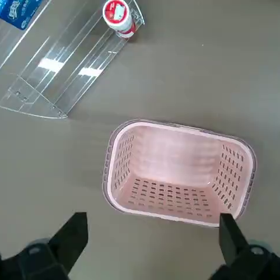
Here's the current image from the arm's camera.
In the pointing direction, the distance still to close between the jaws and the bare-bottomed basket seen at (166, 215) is 31 cm.
